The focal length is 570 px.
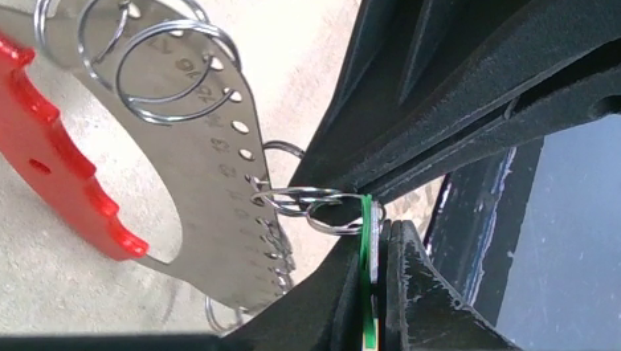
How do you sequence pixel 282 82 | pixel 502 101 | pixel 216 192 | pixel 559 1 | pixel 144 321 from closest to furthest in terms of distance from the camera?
pixel 559 1
pixel 502 101
pixel 216 192
pixel 144 321
pixel 282 82

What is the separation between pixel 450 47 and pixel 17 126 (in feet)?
0.40

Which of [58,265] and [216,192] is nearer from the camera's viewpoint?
[216,192]

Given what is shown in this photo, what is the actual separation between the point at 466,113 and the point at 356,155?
30 millimetres

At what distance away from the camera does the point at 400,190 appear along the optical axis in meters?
0.15

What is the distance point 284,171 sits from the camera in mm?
291

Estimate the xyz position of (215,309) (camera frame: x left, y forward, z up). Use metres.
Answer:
(0.040, 0.265, -0.058)

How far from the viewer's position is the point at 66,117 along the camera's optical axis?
21.9cm

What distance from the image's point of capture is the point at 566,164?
1.737 feet

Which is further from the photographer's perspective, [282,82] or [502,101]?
[282,82]

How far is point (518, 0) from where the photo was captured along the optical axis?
0.421ft

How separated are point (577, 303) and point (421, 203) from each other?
0.30 meters

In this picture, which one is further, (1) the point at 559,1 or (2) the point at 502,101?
(2) the point at 502,101

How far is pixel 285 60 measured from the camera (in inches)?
11.30

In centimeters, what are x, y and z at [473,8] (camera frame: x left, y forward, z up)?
(-4.1, 13.8, 4.2)

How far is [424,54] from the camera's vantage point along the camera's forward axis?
13.9 centimetres

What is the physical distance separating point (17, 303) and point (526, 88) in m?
0.18

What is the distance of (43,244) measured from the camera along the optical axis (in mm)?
217

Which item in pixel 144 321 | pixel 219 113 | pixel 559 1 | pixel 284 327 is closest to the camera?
pixel 284 327

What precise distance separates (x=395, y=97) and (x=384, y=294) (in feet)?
0.20

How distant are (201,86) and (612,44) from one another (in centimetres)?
9.6

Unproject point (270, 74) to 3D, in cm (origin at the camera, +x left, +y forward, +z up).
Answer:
(1.8, 28.1, 4.9)

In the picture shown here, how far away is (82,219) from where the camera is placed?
207 mm
